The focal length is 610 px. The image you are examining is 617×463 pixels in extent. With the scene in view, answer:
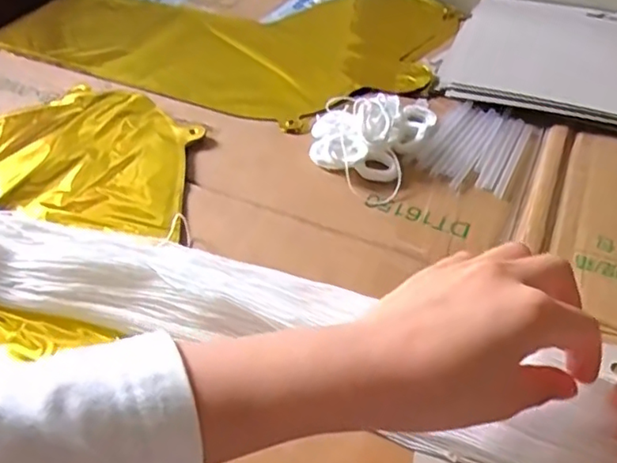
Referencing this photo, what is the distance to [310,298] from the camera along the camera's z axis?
29.5 cm

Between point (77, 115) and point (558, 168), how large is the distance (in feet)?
1.076

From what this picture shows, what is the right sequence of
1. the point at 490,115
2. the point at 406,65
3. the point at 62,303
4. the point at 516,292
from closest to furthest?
the point at 516,292
the point at 62,303
the point at 490,115
the point at 406,65

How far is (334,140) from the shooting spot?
387 millimetres

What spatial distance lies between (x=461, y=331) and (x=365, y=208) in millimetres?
170

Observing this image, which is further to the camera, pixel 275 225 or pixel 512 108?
pixel 512 108

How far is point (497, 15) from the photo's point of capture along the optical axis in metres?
0.546

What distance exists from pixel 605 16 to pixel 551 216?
270 millimetres

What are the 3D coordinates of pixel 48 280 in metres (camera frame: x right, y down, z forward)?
(-0.128, 0.024, 0.297)

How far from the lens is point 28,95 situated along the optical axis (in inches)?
18.44

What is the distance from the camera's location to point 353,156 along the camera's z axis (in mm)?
383

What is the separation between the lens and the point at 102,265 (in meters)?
0.297

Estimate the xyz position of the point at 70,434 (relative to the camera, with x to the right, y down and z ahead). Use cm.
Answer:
(-6.7, 5.8, 17.2)

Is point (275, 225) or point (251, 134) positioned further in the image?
point (251, 134)

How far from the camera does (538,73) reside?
48.7 cm

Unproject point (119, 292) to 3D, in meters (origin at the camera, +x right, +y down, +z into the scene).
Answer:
(-0.092, 0.030, 0.295)

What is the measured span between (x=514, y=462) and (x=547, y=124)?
0.267 meters

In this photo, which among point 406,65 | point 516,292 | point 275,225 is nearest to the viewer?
point 516,292

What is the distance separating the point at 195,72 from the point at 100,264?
23.3 centimetres

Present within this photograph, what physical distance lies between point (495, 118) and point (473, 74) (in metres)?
0.069

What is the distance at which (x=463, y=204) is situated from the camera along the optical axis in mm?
372

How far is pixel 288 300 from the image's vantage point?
293mm

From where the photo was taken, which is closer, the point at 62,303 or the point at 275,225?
the point at 62,303
